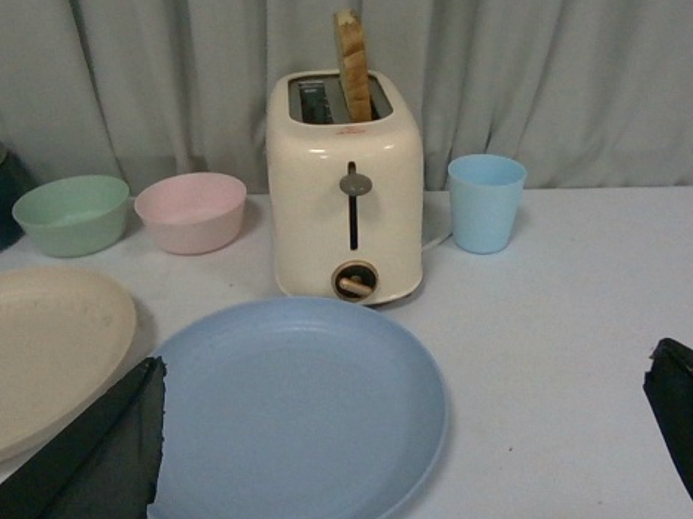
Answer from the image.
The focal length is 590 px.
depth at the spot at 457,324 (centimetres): 52.0
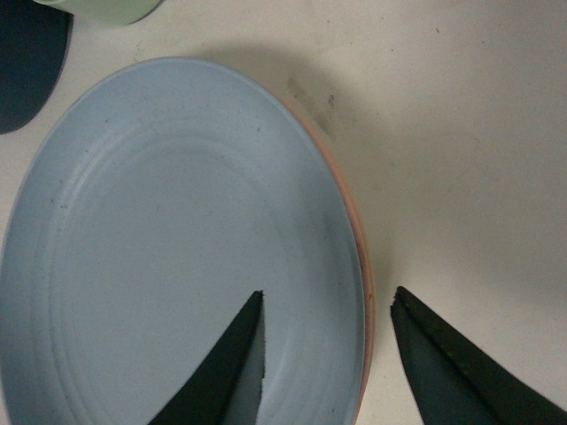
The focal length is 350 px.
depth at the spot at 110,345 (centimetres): 20.8
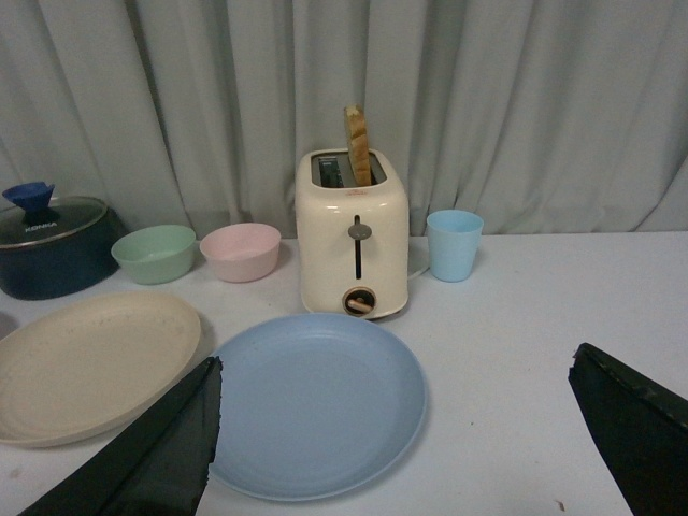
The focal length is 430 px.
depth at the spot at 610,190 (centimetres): 66.5
